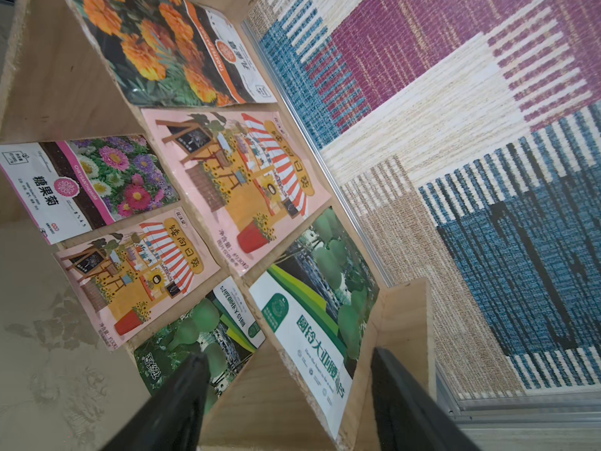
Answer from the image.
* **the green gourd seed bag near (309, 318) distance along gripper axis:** 8 cm
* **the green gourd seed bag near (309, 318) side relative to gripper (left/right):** right
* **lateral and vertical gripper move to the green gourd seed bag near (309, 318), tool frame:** 1 cm to the right and 7 cm down
